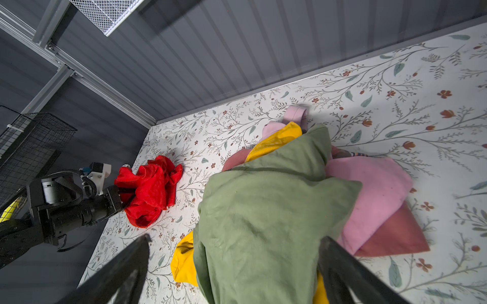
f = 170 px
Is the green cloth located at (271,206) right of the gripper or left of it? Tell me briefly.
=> The lateral correction needed for the green cloth located at (271,206) is to the right.
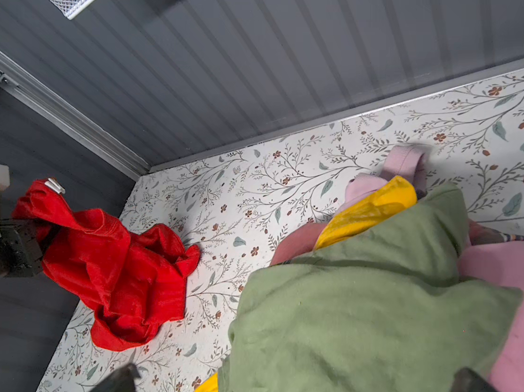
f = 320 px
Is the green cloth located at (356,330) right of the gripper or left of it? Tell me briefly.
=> The lateral correction needed for the green cloth located at (356,330) is to the right.
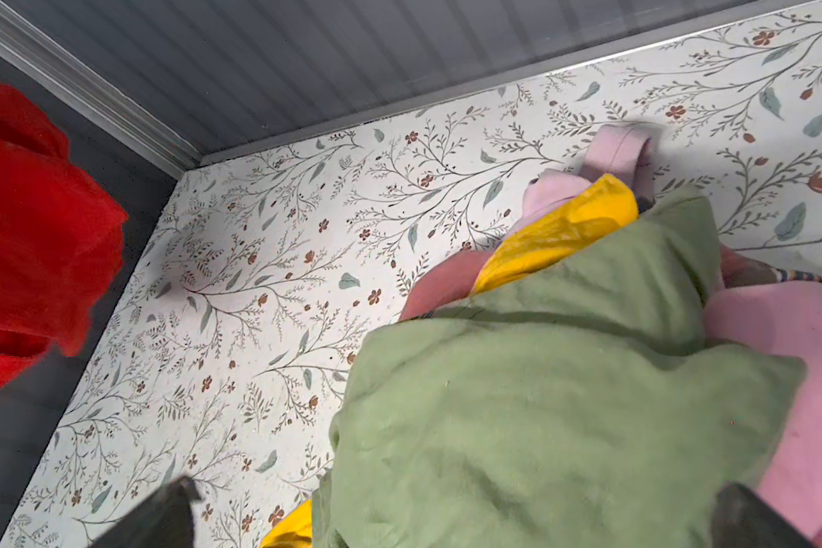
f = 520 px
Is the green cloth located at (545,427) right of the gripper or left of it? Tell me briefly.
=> The lateral correction needed for the green cloth located at (545,427) is to the right.
